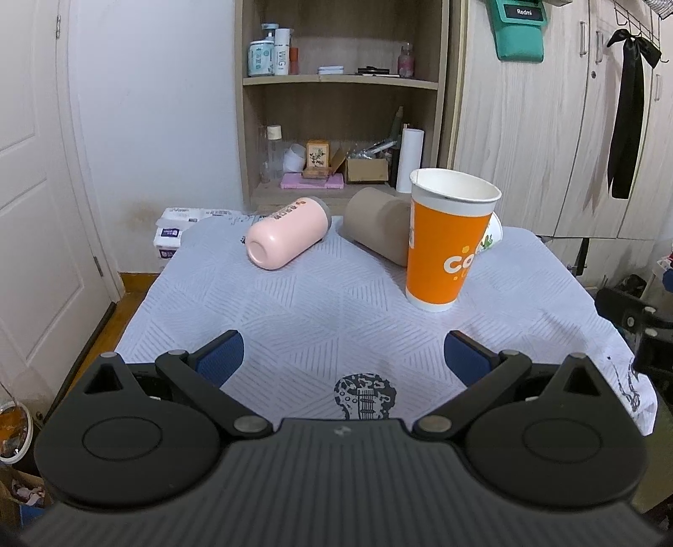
pale patterned cloth (x, y): (337,303)
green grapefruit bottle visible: No
orange paper cup position in the image: (446,240)
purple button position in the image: Not in the image
depth to the brown cup: 38 cm
